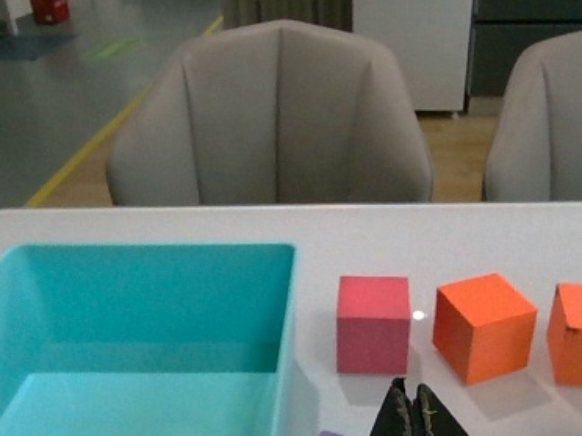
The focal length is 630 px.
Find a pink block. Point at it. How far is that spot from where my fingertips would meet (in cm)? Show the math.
Where the fingertips would meet: at (390, 382), depth ≈ 10.2 cm
Pink block: at (373, 308), depth ≈ 49.4 cm
Ahead = object depth - fingertip depth = 49.4 - 10.2 = 39.2 cm
Right of the fingertips ≈ 2.1 cm
Down from the fingertips ≈ 2.4 cm
Straight-line distance = √(ahead² + right² + down²) = √(39.2² + 2.1² + 2.4²) = 39.3 cm
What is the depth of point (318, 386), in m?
0.506
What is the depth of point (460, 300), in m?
0.499
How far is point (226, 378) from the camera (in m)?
0.511
